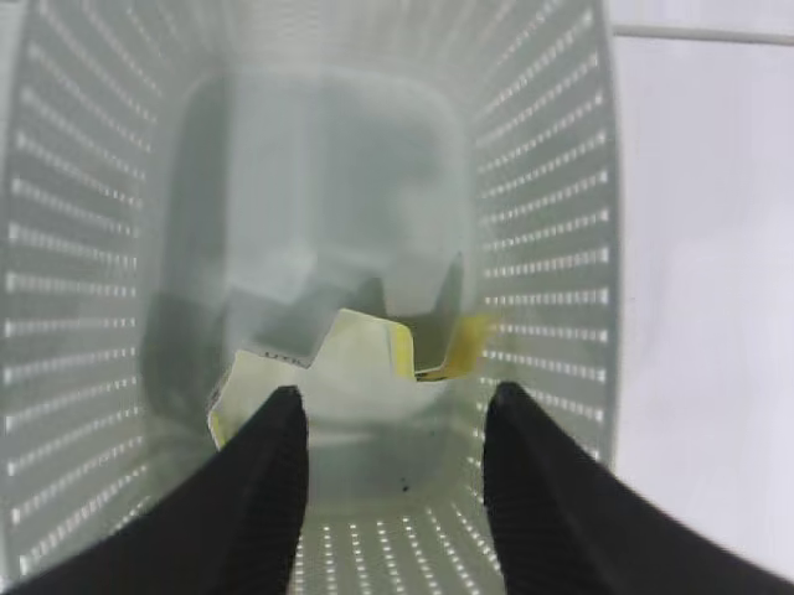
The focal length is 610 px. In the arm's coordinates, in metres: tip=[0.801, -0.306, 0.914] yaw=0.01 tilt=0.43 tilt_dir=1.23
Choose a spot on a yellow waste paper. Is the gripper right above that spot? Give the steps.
Yellow waste paper: pixel (361, 353)
Spot straight below the gripper: (339, 328)
Offset right in the picture ≈ 0.009 m
Offset up in the picture ≈ -0.011 m
Picture right, in the arm's axes = (cos(yaw), sin(yaw)) = (cos(0.01), sin(0.01)) = (1.000, 0.010)
Picture up, in the arm's axes = (-sin(yaw), cos(yaw)) = (-0.010, 1.000)
Move = offset right × picture right + offset up × picture up = 0.009 × (1.000, 0.010) + (-0.011) × (-0.010, 1.000) = (0.009, -0.011) m
Goal = tip + move = (0.801, -0.306) + (0.009, -0.011) = (0.810, -0.317) m
Distance to move = √(0.009² + (-0.011)²) = 0.014 m
Lined up (within 0.02 m)? 0.014 < 0.02, so yes
